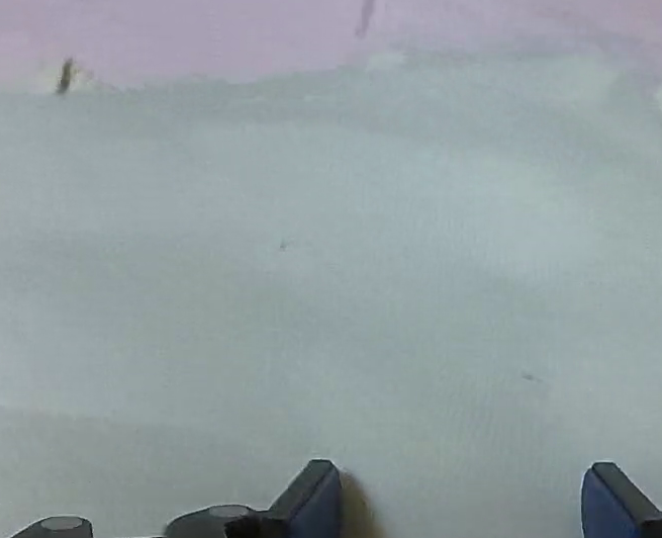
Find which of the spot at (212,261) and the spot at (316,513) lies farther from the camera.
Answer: the spot at (212,261)
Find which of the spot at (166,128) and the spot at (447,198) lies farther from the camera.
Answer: the spot at (166,128)
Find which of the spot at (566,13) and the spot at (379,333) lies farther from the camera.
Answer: the spot at (566,13)
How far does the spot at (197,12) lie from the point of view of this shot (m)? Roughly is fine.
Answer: approx. 0.38 m
